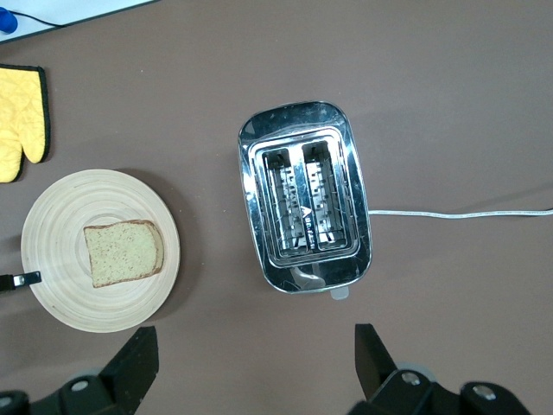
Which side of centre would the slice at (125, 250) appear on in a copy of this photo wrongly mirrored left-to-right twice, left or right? left
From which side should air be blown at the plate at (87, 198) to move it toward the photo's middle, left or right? left
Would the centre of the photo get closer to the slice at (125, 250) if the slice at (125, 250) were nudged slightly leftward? no
